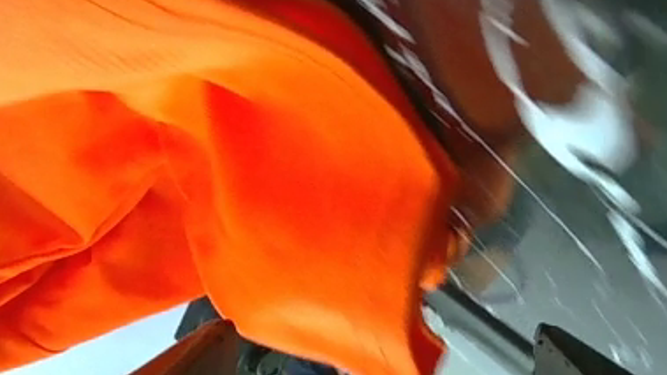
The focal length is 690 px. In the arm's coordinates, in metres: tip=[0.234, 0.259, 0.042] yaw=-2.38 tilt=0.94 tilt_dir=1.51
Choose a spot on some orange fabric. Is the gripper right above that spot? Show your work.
Orange fabric: at (53, 20)
Where the gripper would land: (382, 335)
Error right in the image ≈ -0.070 m
Error up in the image ≈ 0.050 m
Image right, in the arm's axes = (cos(yaw), sin(yaw)) = (cos(-2.38), sin(-2.38)) = (-0.724, -0.690)
Image up, in the arm's axes = (-sin(yaw), cos(yaw)) = (0.690, -0.724)
Move = error right · image right + error up · image up = -0.070 · (-0.724, -0.690) + 0.050 · (0.690, -0.724) = (0.085, 0.012) m
New position = tip + move = (0.234, 0.259) + (0.085, 0.012) = (0.319, 0.271) m
Length of the move = √(0.085² + 0.012²) = 0.086 m
Lined up (within 0.02 m)? 0.086 ≥ 0.02, so no
